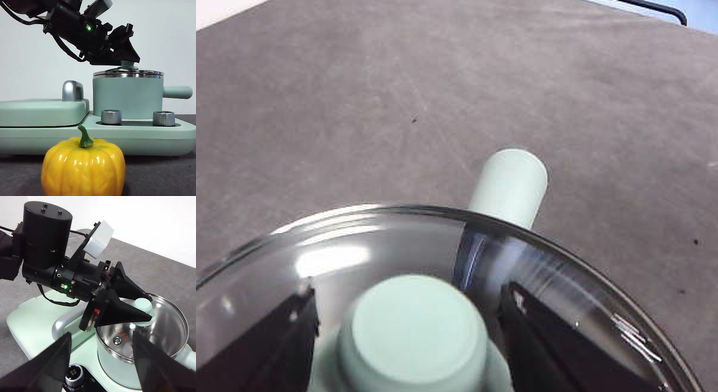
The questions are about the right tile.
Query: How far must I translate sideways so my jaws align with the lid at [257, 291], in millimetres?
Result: left: 48 mm
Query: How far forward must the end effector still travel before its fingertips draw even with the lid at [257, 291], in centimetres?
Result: 3.2 cm
